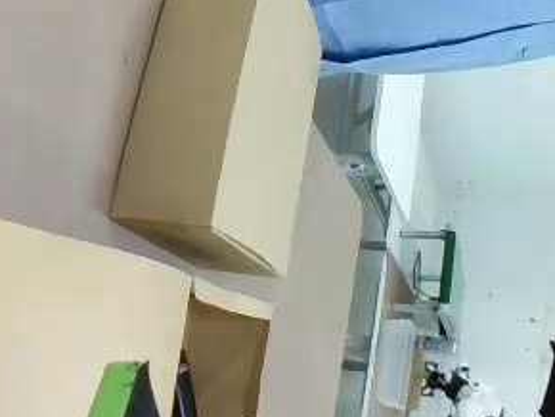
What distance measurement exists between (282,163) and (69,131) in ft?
0.668

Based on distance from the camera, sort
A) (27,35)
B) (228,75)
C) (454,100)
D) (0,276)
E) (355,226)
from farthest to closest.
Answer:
1. (454,100)
2. (355,226)
3. (228,75)
4. (27,35)
5. (0,276)

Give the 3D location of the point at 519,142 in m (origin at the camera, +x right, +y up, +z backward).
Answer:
(1.170, 0.318, -3.213)

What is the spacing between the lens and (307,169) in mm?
956

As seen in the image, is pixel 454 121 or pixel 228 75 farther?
pixel 454 121

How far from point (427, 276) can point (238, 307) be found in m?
2.219

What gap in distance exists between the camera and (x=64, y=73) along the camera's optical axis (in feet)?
1.462

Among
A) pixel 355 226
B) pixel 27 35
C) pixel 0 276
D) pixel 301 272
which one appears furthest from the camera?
pixel 355 226

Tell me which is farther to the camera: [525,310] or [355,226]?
[525,310]

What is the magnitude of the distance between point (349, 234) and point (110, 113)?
751mm

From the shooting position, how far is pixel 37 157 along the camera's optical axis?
1.402 ft

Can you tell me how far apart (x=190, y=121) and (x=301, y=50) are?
16.4 cm

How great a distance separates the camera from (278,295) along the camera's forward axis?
2.881ft

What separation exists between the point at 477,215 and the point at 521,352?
812 mm

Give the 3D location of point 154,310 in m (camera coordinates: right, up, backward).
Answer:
(-0.075, -0.062, -0.415)

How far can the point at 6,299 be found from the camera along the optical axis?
0.988 ft

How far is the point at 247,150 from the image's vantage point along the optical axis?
52.3 cm

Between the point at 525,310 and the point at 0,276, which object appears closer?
the point at 0,276

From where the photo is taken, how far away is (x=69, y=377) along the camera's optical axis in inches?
13.30

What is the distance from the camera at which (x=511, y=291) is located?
344.6 centimetres

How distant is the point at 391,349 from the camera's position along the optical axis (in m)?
2.327

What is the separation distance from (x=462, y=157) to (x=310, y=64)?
9.701ft

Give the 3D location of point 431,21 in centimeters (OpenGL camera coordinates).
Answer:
(17.8, 21.7, -77.2)
